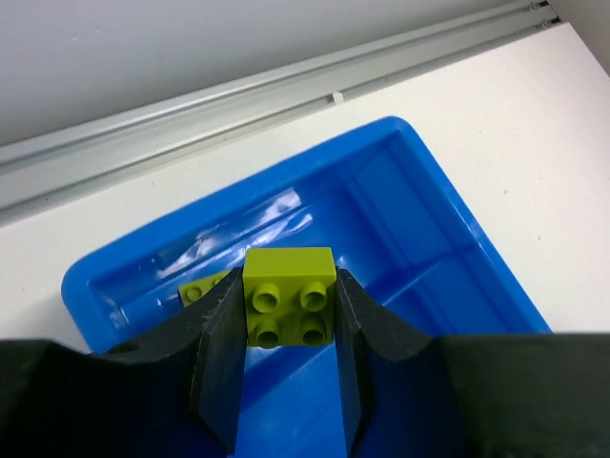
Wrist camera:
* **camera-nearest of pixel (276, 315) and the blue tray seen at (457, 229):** pixel (276, 315)
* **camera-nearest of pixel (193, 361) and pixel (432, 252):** pixel (193, 361)
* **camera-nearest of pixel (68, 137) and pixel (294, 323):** pixel (294, 323)
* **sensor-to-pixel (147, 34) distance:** 23.8 centimetres
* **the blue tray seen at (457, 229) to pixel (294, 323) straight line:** 13.3 centimetres
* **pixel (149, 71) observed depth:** 26.5 centimetres
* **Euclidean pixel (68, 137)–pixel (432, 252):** 25.6 centimetres
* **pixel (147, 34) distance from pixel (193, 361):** 24.0 centimetres
